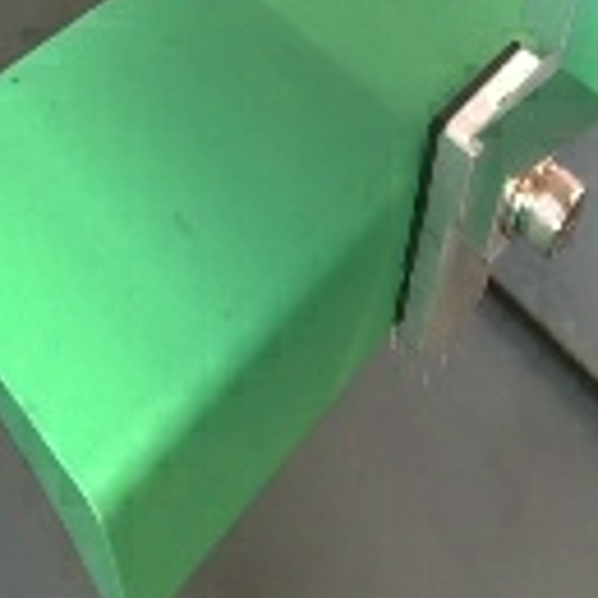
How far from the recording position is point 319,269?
0.11m

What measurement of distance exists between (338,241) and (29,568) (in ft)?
0.68

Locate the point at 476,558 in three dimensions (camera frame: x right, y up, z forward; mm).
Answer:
(72, -80, 295)

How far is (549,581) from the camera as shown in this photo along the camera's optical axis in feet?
0.96

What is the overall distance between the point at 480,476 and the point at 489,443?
0.01m

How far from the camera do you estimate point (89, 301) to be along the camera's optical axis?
106mm

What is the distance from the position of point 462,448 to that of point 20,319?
247 millimetres

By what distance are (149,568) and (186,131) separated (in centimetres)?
5.5

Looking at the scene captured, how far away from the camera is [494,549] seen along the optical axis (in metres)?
0.30

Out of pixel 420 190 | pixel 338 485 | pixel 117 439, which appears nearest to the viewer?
pixel 117 439

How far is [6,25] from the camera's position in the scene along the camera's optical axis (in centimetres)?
30.9

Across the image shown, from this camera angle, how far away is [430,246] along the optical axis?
0.431ft

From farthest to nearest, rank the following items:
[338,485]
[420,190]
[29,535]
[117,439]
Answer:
[338,485], [29,535], [420,190], [117,439]

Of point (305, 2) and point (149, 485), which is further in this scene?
point (305, 2)

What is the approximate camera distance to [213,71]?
0.13m

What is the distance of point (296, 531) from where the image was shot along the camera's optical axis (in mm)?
292

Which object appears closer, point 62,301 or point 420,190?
point 62,301

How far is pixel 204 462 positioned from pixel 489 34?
0.08 m

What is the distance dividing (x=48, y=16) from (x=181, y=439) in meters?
0.26

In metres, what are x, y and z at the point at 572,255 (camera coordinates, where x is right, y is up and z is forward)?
(0.127, 0.015, 0.341)

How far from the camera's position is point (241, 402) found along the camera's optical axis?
0.358 feet

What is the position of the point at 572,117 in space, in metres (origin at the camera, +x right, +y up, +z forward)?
(0.042, 0.021, 0.114)

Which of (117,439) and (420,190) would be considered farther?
(420,190)
